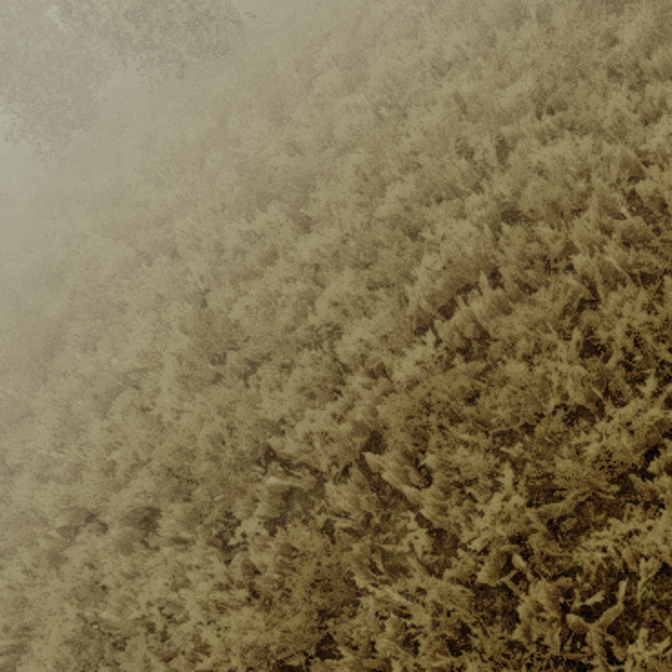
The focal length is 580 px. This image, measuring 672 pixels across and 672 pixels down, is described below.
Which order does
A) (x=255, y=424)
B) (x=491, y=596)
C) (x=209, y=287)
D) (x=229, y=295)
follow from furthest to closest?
1. (x=209, y=287)
2. (x=229, y=295)
3. (x=255, y=424)
4. (x=491, y=596)

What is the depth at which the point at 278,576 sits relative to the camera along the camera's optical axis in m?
4.80

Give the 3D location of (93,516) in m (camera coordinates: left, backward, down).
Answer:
(2.81, -7.37, 2.15)

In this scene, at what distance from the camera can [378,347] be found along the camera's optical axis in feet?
18.0

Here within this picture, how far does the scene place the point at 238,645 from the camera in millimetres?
4304

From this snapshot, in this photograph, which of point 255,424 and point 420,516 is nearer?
point 420,516

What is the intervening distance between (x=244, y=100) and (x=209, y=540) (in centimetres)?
833

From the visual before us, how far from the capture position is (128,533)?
6.42 m

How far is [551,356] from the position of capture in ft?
13.1

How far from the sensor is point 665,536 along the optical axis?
3068mm

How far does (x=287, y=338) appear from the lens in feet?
22.4

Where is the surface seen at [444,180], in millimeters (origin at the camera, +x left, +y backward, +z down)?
(-1172, -6068, -1643)

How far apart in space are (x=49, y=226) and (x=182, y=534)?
11086 mm

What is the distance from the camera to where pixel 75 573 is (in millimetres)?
6102

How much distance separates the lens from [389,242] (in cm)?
590

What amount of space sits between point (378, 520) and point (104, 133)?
13944mm

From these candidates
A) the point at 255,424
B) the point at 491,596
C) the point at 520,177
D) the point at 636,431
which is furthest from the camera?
the point at 255,424

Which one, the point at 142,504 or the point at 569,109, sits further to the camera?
the point at 142,504

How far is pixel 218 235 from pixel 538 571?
6.44 metres

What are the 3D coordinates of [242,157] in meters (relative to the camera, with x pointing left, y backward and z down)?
(1.32, -9.01, -2.67)

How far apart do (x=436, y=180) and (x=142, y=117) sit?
10.1 m

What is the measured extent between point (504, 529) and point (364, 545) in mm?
1222
